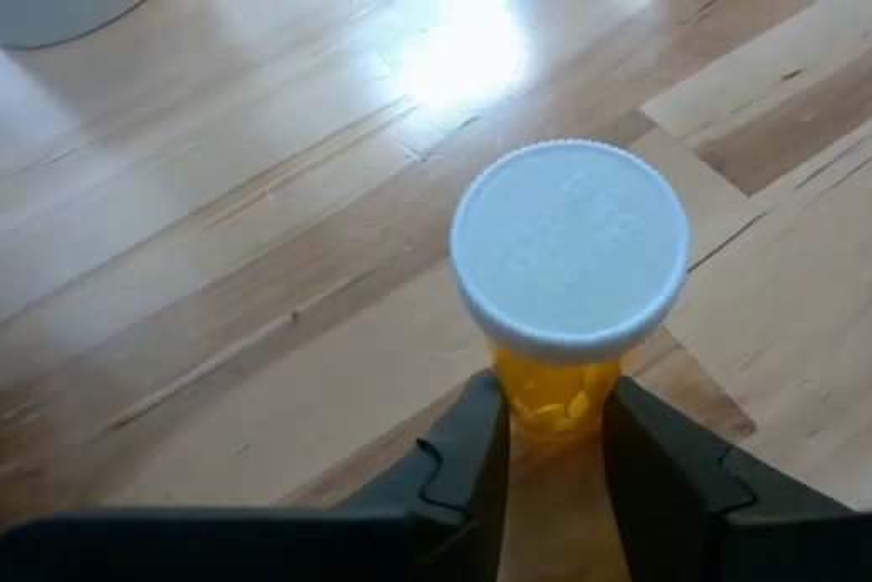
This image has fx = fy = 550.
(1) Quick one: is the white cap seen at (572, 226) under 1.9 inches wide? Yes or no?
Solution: Yes
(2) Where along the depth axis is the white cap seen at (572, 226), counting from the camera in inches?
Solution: 2.5 inches
